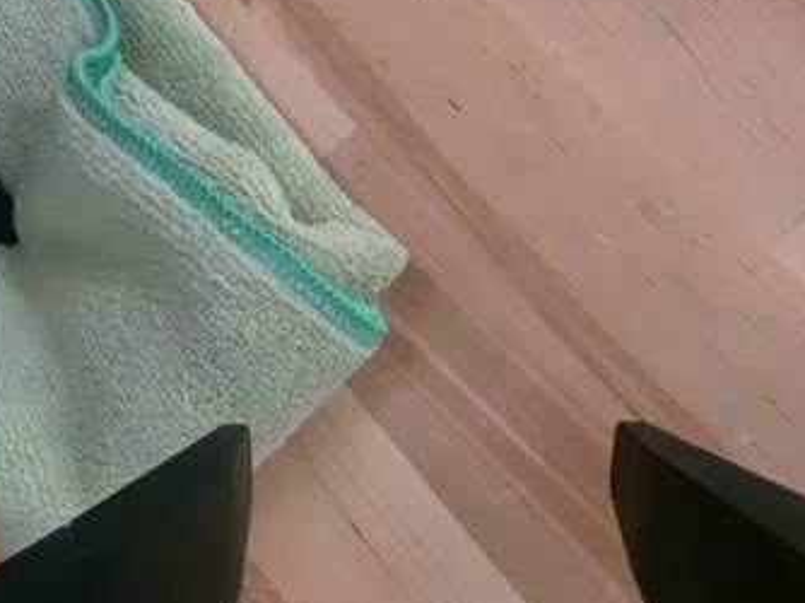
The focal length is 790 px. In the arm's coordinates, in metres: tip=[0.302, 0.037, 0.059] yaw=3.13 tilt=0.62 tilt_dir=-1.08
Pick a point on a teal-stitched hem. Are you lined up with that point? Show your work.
Teal-stitched hem: pixel (355, 312)
Where the gripper would land if lowered straight down: (518, 462)
Offset right in the picture ≈ -0.032 m
Offset up in the picture ≈ 0.033 m
Picture right, in the arm's axes = (cos(yaw), sin(yaw)) = (cos(3.13), sin(3.13)) = (-1.000, 0.012)
Picture up, in the arm's axes = (-sin(yaw), cos(yaw)) = (-0.012, -1.000)
Move = offset right · picture right + offset up · picture up = -0.032 · (-1.000, 0.012) + 0.033 · (-0.012, -1.000) = (0.032, -0.033) m
Goal = tip + move = (0.302, 0.037) + (0.032, -0.033) = (0.334, 0.004) m
Length of the move = √(0.032² + (-0.033)²) = 0.046 m
Lined up (within 0.02 m)? 0.046 ≥ 0.02, so no
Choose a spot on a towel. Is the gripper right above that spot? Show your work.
Towel: pixel (172, 317)
Where the gripper would land if lowered straight down: (518, 462)
Offset right in the picture ≈ -0.073 m
Offset up in the picture ≈ 0.033 m
Picture right, in the arm's axes = (cos(yaw), sin(yaw)) = (cos(3.13), sin(3.13)) = (-1.000, 0.012)
Picture up, in the arm's axes = (-sin(yaw), cos(yaw)) = (-0.012, -1.000)
Move = offset right · picture right + offset up · picture up = -0.073 · (-1.000, 0.012) + 0.033 · (-0.012, -1.000) = (0.073, -0.034) m
Goal = tip + move = (0.302, 0.037) + (0.073, -0.034) = (0.375, 0.003) m
Length of the move = √(0.073² + (-0.034)²) = 0.081 m
Lined up (within 0.02 m)? 0.081 ≥ 0.02, so no
